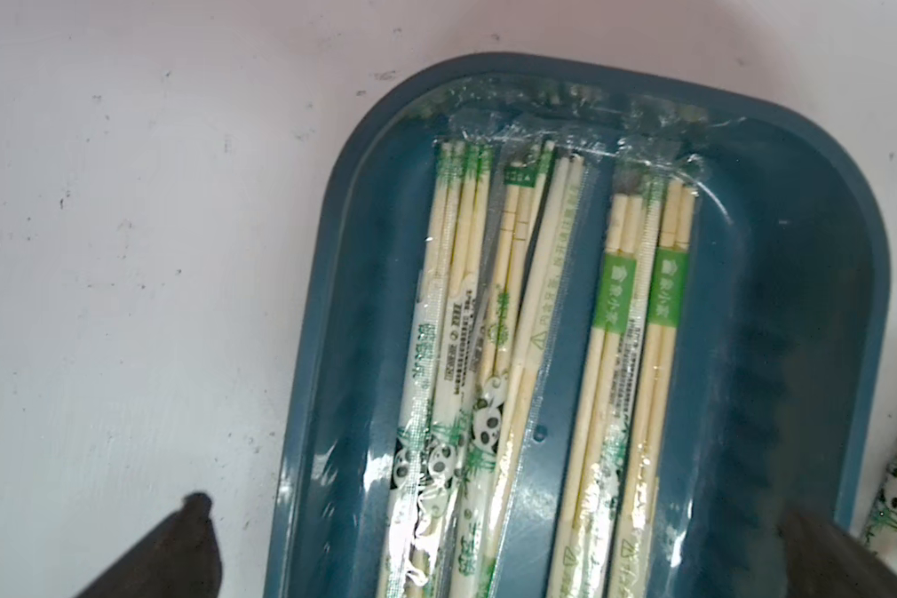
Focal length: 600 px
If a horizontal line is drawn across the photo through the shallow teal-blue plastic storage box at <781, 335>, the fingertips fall below it.
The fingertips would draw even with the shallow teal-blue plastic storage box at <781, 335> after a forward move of 0.104 meters.
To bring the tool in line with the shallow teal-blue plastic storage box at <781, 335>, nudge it right.
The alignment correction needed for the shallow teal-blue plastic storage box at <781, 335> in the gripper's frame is 0.101 meters right and 0.041 meters down.
